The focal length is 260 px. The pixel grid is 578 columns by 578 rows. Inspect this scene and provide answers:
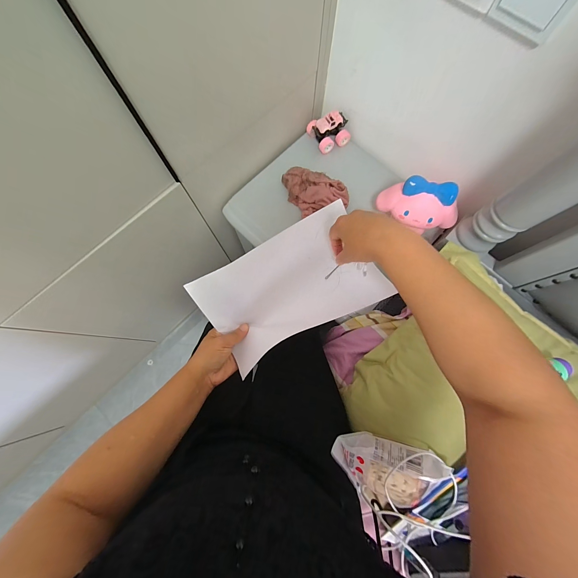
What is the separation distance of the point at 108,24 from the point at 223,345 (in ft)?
1.387

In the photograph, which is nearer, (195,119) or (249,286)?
(249,286)

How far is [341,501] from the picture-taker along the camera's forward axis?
385mm

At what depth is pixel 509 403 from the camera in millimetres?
205

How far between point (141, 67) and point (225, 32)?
161mm

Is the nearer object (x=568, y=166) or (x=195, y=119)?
(x=568, y=166)

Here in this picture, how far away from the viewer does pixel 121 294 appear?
739 millimetres

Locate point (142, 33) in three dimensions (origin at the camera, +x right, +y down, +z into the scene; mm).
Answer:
(-189, -330, 333)

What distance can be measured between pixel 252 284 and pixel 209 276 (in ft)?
0.233

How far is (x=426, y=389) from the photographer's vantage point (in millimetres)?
402

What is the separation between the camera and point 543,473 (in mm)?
171

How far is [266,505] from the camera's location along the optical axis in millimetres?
222

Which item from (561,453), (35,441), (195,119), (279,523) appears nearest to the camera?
(561,453)

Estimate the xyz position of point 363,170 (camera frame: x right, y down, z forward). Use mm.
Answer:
(195, -313, 677)

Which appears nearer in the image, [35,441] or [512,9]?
[512,9]

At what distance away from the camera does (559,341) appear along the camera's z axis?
0.420 m

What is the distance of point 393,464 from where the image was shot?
390 millimetres

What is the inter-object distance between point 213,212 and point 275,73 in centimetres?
32.5

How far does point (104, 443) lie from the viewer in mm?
319

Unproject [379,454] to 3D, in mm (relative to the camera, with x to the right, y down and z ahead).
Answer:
(142, 258, 403)

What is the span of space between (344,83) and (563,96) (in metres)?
0.413

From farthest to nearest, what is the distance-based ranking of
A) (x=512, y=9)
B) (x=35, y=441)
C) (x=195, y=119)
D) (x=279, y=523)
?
(x=35, y=441)
(x=195, y=119)
(x=512, y=9)
(x=279, y=523)

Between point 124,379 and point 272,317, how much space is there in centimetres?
91.4
